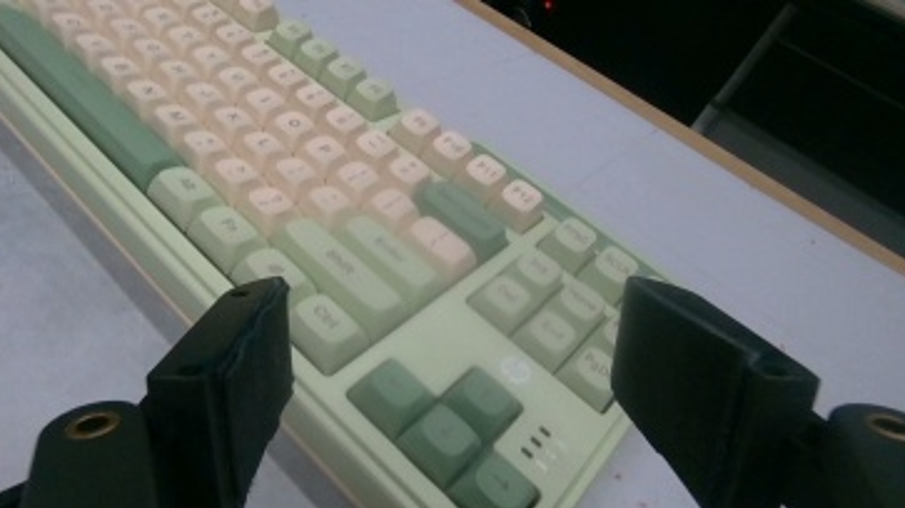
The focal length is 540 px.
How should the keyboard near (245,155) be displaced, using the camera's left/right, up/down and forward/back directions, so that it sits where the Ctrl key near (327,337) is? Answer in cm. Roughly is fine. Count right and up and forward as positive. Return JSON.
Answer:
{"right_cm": 4, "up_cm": -7, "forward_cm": -5}
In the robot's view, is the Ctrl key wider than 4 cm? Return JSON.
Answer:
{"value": false}
